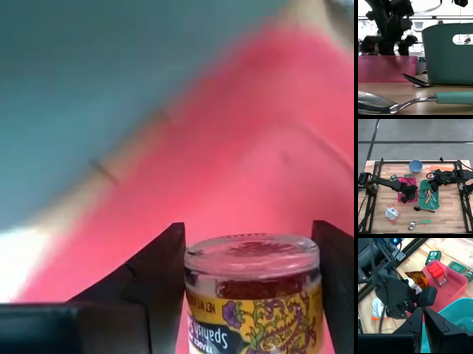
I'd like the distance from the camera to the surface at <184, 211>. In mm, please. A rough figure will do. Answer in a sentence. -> I'd estimate 155 mm.
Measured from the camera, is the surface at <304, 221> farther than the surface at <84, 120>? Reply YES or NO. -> NO
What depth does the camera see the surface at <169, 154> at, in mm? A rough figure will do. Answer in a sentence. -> I'd say 158 mm.
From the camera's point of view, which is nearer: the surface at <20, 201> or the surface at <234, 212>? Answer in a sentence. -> Pretty sure it's the surface at <234, 212>.
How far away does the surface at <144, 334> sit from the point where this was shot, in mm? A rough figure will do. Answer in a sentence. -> I'd estimate 61 mm.
